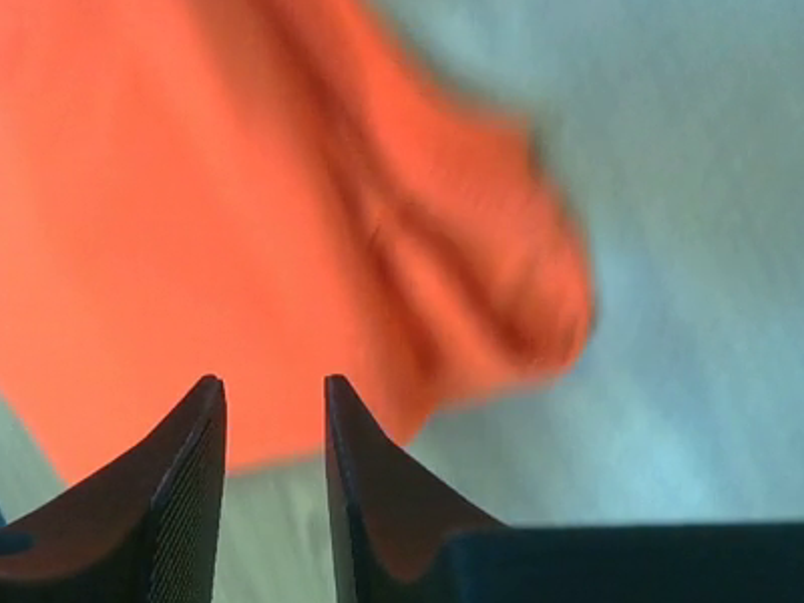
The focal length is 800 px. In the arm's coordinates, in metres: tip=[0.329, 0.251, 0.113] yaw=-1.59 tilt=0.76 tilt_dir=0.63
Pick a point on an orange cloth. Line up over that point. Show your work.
Orange cloth: at (71, 33)
Where the gripper would land: (428, 286)
Error right in the picture ≈ -0.116 m
Error up in the picture ≈ 0.068 m
Picture right, in the arm's axes = (cos(yaw), sin(yaw)) = (cos(-1.59), sin(-1.59)) = (-0.019, -1.000)
Picture up, in the arm's axes = (-sin(yaw), cos(yaw)) = (1.000, -0.019)
Move = error right * picture right + error up * picture up = -0.116 * (-0.019, -1.000) + 0.068 * (1.000, -0.019) = (0.070, 0.115) m
Goal = tip + move = (0.329, 0.251) + (0.070, 0.115) = (0.399, 0.366) m
Length of the move = sqrt(0.070^2 + 0.115^2) = 0.135 m
Lined up already (within 0.02 m)? 0.135 >= 0.02, so no
